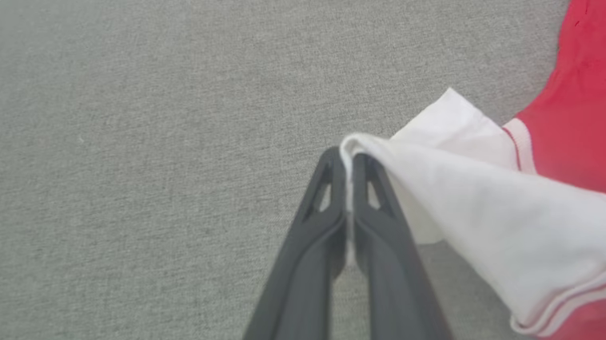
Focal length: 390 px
Range to pixel <542, 100>? Reply in plain English.
=> In this image, the depth of pixel <542, 100> is roughly 18.4 cm.
Give me the range from the camera to pixel <246, 123>. Reply in plain English.
=> The image puts pixel <246, 123> at a depth of 22.9 cm.
Does pixel <358, 182> lie farther from the camera than pixel <464, 29>?
=> nope
